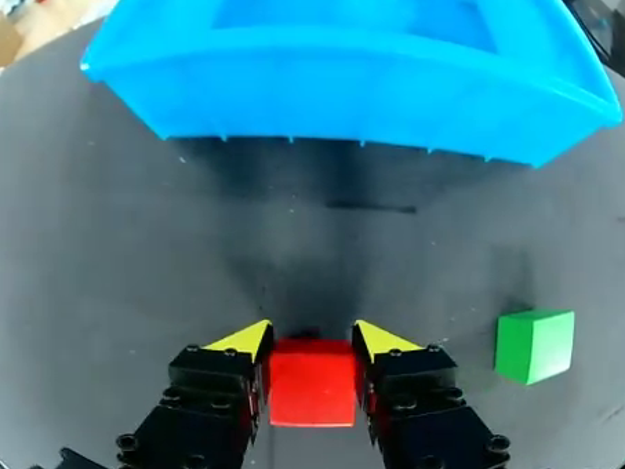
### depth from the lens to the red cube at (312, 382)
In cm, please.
The camera is 9.0cm from the red cube at (312, 382).

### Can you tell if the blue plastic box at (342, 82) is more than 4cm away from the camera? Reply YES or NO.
YES

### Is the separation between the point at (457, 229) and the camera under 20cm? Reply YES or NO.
YES

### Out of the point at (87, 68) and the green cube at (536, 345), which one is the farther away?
The green cube at (536, 345) is more distant.

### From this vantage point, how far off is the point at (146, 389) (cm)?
11.5cm.

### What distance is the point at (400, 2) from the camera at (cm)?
The camera is 15.4cm from the point at (400, 2).

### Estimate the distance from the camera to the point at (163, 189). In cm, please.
About 13.3cm from the camera.

